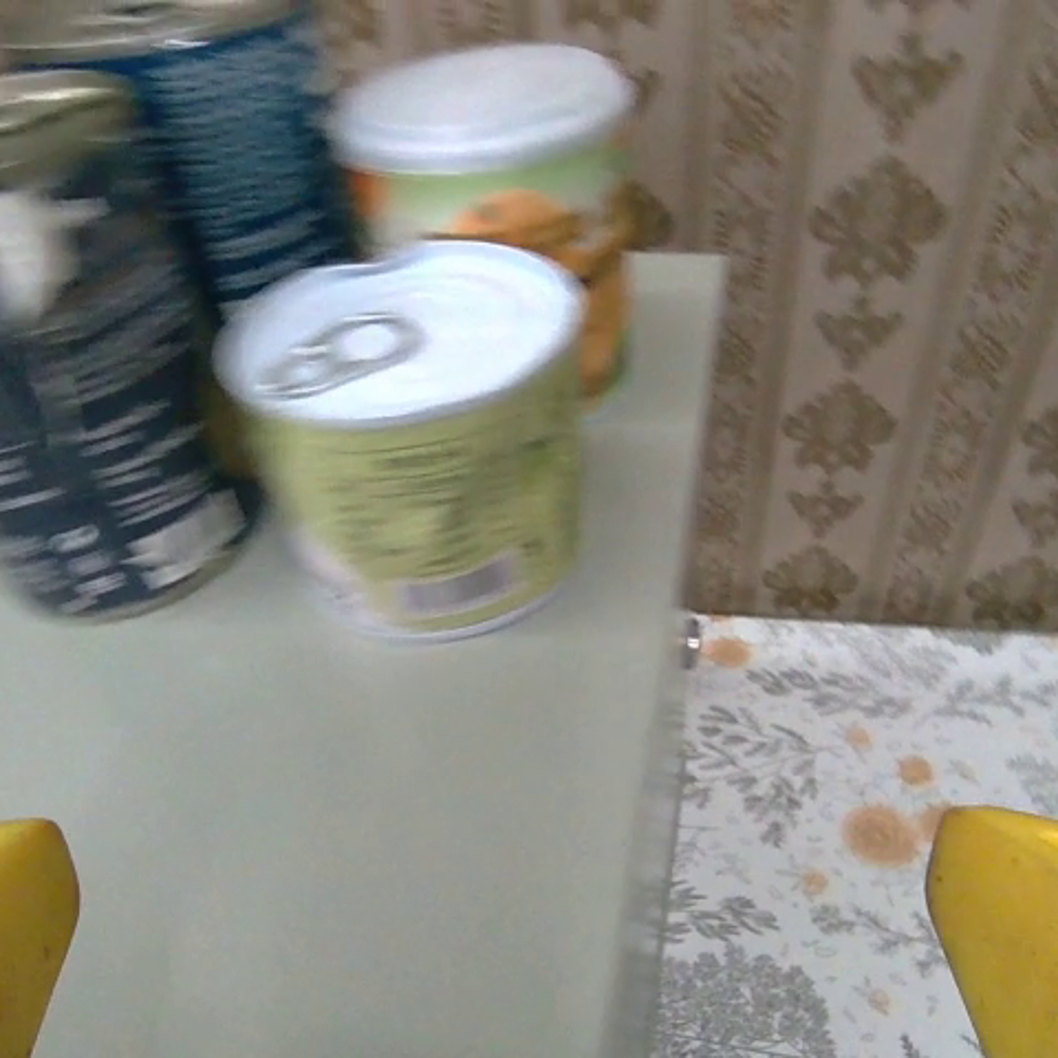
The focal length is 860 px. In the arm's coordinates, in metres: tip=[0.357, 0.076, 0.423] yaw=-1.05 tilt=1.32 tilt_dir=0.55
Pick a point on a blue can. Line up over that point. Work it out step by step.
Blue can: pixel (23, 331)
Where the gripper would land: below the image
Error right in the image ≈ -0.087 m
Error up in the image ≈ 0.101 m
Image right, in the arm's axes = (cos(yaw), sin(yaw)) = (cos(-1.05), sin(-1.05)) = (0.498, -0.867)
Image up, in the arm's axes = (-sin(yaw), cos(yaw)) = (0.867, 0.498)
Move = error right × image right + error up × image up = -0.087 × (0.498, -0.867) + 0.101 × (0.867, 0.498) = (0.044, 0.126) m
Goal = tip + move = (0.357, 0.076) + (0.044, 0.126) = (0.401, 0.202) m
Distance to move = √(0.044² + 0.126²) = 0.133 m
Lined up before moving (within 0.02 m)? 0.133 ≥ 0.02, so no
